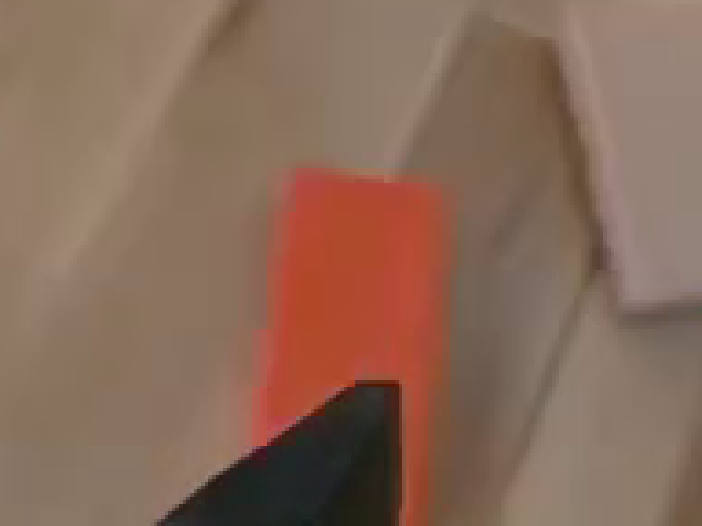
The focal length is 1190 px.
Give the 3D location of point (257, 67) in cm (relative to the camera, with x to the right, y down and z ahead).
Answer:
(-1.7, -3.7, 22.8)

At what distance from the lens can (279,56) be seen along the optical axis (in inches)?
9.00

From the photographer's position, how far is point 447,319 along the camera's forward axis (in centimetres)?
21.7

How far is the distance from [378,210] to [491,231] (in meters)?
0.026

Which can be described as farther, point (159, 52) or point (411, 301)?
point (159, 52)

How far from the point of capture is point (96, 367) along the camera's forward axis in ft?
0.689

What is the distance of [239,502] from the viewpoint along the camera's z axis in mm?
81

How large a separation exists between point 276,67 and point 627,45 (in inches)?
2.67

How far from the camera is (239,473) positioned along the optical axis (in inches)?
3.40

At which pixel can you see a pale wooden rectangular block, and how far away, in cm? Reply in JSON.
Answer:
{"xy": [663, 151], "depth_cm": 21.9}

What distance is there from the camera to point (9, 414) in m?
0.207

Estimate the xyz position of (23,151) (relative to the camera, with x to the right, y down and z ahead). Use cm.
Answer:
(-5.7, -2.0, 21.9)

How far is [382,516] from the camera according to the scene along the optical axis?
0.306 ft

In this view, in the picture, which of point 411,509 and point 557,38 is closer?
point 411,509

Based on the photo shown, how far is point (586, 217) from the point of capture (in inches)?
8.86

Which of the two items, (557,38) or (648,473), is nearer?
(648,473)

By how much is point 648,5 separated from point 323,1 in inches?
2.52

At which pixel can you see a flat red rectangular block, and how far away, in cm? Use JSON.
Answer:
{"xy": [349, 312], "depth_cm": 20.2}

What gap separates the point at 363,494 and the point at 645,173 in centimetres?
14.6
